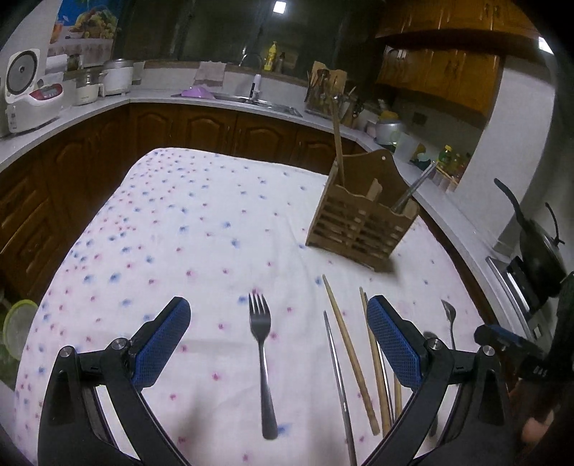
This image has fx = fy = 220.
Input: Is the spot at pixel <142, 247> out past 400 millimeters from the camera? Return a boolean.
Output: False
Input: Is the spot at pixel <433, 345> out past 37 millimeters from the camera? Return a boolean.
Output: True
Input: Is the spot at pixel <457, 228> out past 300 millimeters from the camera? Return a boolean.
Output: True
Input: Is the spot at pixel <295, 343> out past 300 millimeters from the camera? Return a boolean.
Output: False
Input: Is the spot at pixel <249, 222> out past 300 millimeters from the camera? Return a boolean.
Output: True
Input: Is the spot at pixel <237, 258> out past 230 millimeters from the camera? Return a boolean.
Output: True
